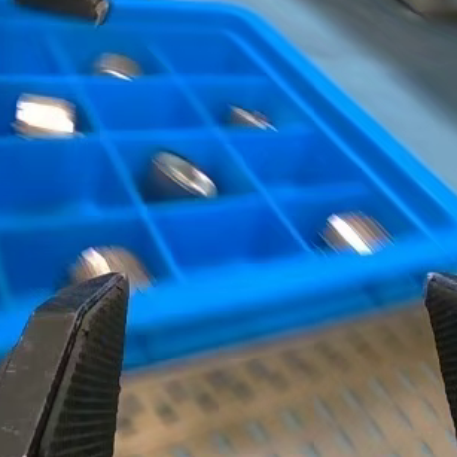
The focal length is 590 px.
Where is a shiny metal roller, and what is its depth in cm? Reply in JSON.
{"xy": [349, 231], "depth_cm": 24.7}
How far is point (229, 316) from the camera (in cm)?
18.0
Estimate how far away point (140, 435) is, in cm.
18.5
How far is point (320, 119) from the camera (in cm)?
29.7
